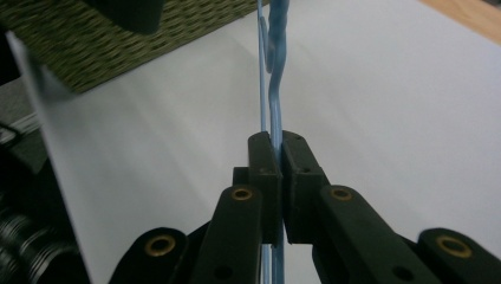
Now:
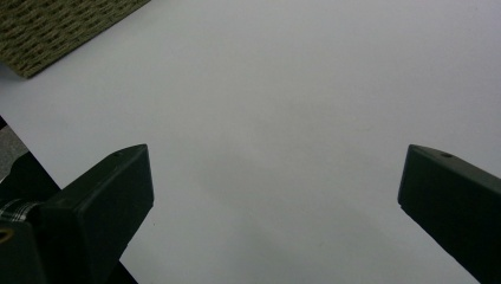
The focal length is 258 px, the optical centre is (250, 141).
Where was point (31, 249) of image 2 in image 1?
on the gripper
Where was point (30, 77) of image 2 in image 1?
[80, 93]
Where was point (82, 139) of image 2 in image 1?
[120, 205]
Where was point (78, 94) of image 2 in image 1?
[126, 137]
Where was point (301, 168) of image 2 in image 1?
out of view
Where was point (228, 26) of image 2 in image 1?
[307, 102]
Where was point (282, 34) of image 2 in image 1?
[367, 141]
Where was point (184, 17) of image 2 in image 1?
[259, 66]
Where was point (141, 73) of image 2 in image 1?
[197, 135]
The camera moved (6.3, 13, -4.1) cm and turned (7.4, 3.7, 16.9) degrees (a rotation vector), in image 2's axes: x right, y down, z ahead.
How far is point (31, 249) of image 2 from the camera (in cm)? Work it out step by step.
In image 1: it moves with the camera, so can't triangulate
Depth by eye: about 4.9 cm
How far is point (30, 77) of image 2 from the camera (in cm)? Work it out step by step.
In image 1: (80, 93)
Lens distortion: small
Without the rotation = (80, 93) rotated by (-7.4, -3.7, -16.9) degrees = (54, 181)
Parallax in y = 181 - 77 = 104 px
Pixels from centre = 181 - 141 = 40 px
Depth = (focal length * move down - pixels from centre * move ahead) / parallax = (258 * 13 - 40 * (-4.1)) / 104 = (3354 - (-164)) / 104 = 3518 / 104 = 33.8 cm
